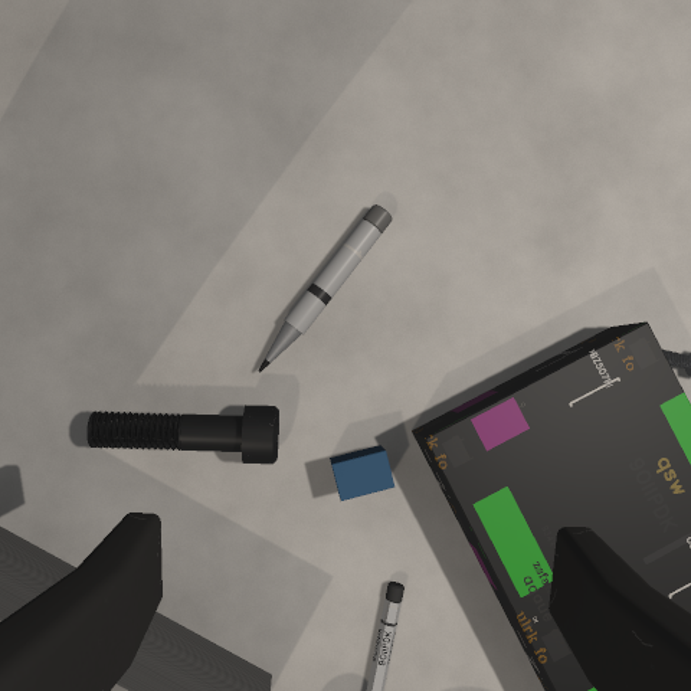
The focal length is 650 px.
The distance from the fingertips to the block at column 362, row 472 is 24 cm.
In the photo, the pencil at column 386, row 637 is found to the right of the gripper.
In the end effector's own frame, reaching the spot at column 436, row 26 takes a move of 6 cm to the right, 16 cm up and 31 cm forward.
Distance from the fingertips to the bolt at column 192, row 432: 24 cm.
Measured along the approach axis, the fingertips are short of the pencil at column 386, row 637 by 22 cm.
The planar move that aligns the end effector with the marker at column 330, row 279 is 0 cm to the left and 2 cm up.
